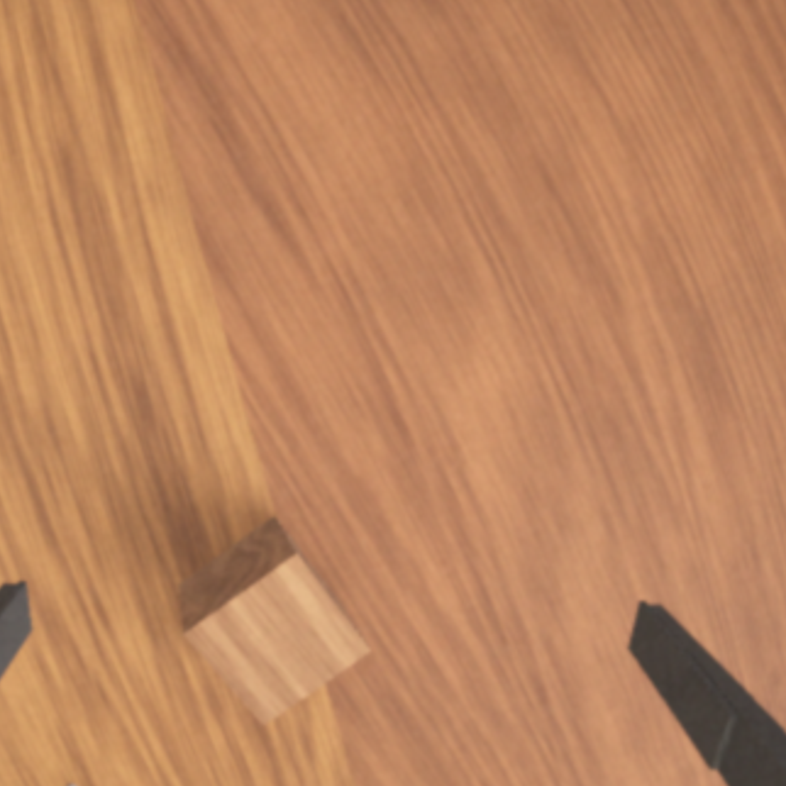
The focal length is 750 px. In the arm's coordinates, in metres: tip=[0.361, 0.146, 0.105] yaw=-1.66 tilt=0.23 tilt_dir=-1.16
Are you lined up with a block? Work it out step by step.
Block: at (267, 621)
Spot straight below the gripper: (301, 563)
Gap right in the picture ≈ -0.006 m
Gap up in the picture ≈ -0.012 m
Picture right, in the arm's axes = (cos(yaw), sin(yaw)) = (cos(-1.66), sin(-1.66)) = (-0.089, -0.996)
Picture up, in the arm's axes = (-sin(yaw), cos(yaw)) = (0.996, -0.089)
Move = gap right × picture right + gap up × picture up = -0.006 × (-0.089, -0.996) + (-0.012) × (0.996, -0.089) = (-0.011, 0.007) m
Goal = tip + move = (0.361, 0.146) + (-0.011, 0.007) = (0.350, 0.153) m
Distance to move = √((-0.011)² + 0.007²) = 0.013 m
Lined up (within 0.02 m)? 0.013 < 0.02, so yes
